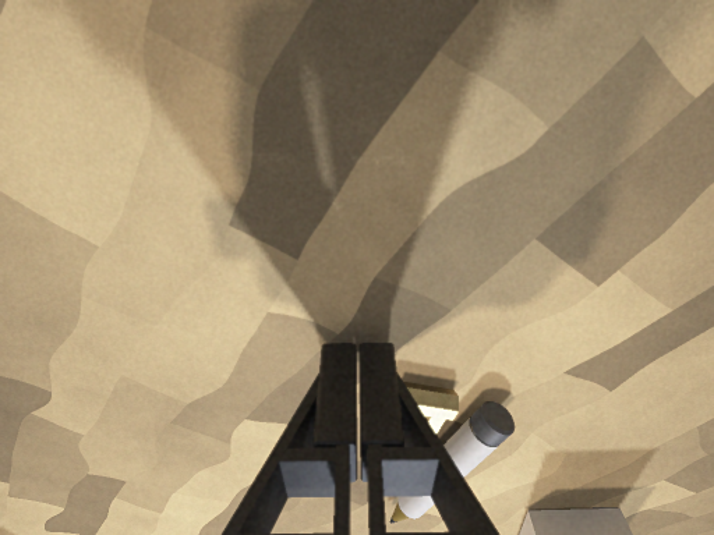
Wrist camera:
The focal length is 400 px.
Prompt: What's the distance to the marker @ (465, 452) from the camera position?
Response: 13.5 centimetres

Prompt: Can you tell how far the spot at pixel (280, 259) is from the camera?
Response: 10.2 centimetres

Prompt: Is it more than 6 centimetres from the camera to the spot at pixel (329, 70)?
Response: yes

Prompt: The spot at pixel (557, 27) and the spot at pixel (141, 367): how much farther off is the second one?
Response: 5.7 centimetres

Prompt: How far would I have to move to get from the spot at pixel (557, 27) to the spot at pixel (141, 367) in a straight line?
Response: 14.1 centimetres

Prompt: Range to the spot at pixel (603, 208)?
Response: 9.2 centimetres

